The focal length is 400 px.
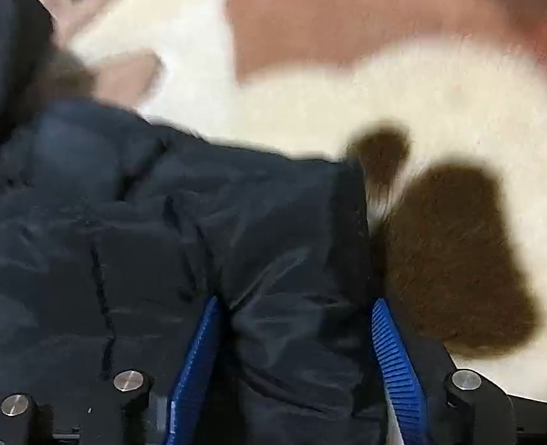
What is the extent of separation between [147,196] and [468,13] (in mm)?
172

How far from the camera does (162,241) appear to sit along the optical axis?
13.2 centimetres

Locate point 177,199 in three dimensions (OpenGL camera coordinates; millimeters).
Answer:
(-35, 8, -142)

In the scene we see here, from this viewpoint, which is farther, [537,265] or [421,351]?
[537,265]

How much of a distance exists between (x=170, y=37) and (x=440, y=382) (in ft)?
0.80

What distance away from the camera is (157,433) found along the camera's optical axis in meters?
0.07

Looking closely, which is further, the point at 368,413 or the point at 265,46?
the point at 265,46

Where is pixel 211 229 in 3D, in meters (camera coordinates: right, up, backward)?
(-0.021, -0.002, -0.132)

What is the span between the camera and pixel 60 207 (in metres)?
0.15

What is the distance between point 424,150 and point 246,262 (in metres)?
0.08

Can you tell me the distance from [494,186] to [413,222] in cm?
3.4

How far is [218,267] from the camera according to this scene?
0.13 meters

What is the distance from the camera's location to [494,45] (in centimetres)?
14.4

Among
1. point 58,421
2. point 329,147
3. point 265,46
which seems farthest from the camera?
point 265,46

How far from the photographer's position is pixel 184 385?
79 mm

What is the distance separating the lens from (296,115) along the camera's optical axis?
172 mm

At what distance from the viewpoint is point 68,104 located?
17.2cm

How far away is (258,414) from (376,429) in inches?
1.40

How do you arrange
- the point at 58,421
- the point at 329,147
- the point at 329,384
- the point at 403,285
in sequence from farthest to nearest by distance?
the point at 329,147 → the point at 403,285 → the point at 329,384 → the point at 58,421

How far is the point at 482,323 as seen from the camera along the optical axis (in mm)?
112

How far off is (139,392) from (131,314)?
59 mm

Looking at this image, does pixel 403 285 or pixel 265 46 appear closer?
pixel 403 285

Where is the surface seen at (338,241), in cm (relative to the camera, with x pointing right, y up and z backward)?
(2.0, -0.6, -11.9)
